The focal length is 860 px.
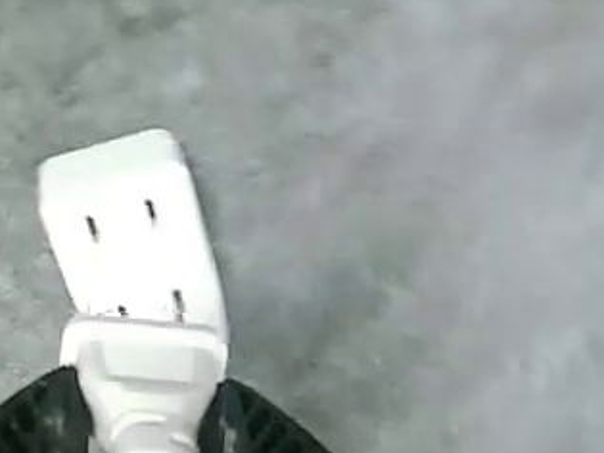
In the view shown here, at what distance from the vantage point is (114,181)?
0.549 feet

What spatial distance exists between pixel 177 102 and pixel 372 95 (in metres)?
0.04

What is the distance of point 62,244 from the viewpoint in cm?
16.7

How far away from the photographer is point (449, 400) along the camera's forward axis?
0.756 feet

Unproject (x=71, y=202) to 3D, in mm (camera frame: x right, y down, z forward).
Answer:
(-45, -5, 166)

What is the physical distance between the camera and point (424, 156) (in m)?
0.20

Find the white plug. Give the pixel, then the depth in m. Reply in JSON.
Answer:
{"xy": [142, 402], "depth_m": 0.119}

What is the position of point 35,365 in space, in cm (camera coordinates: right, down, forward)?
(-6.4, 3.3, 20.0)

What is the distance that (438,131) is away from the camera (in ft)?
0.66

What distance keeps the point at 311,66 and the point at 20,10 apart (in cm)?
6.2

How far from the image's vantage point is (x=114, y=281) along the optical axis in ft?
0.55

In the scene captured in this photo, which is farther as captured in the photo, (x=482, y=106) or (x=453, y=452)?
(x=453, y=452)

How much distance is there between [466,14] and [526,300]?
0.07m

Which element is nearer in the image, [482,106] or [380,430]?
[482,106]

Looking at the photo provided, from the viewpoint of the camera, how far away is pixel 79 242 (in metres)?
0.17

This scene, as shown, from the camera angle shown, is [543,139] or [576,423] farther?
[576,423]

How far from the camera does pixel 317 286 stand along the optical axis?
209mm

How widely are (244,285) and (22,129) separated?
0.06m
